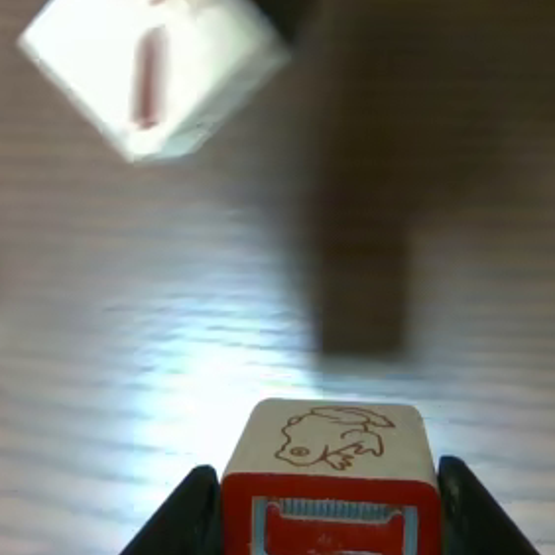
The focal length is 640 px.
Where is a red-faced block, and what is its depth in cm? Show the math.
Pixel: (329, 481)
Edge pixels: (223, 520), (439, 520)
Size in pixels = 439 − 223 = 216 px
Physical size ≈ 2.7 cm
Depth = focal length × physical size / size in pixels = 640 × 2.7 / 216 = 8.0 cm
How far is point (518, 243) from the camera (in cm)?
14.0
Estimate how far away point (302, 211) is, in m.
0.142
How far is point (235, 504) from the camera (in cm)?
8.1
